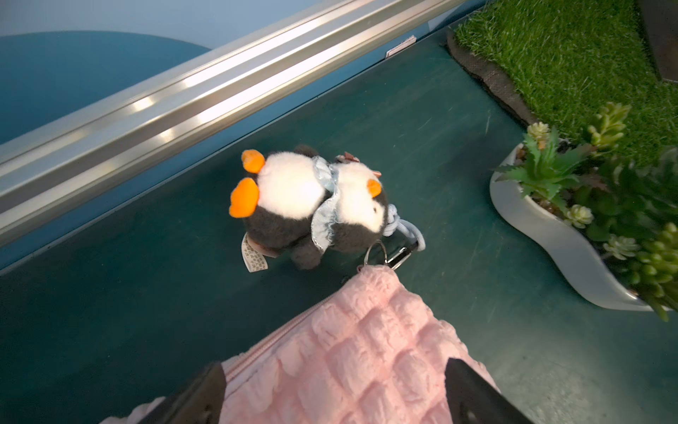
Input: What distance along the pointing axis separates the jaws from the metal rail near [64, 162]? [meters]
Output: 0.090 m
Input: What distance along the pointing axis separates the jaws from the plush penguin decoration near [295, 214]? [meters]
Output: 0.086 m
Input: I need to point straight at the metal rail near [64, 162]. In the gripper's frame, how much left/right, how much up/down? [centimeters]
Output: left: 17.3 cm and up: 5.4 cm
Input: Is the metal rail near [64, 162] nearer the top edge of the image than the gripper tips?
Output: yes
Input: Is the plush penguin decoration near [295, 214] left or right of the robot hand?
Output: left
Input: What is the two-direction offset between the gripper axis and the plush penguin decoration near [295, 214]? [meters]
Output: left: 0.027 m and up: 0.022 m
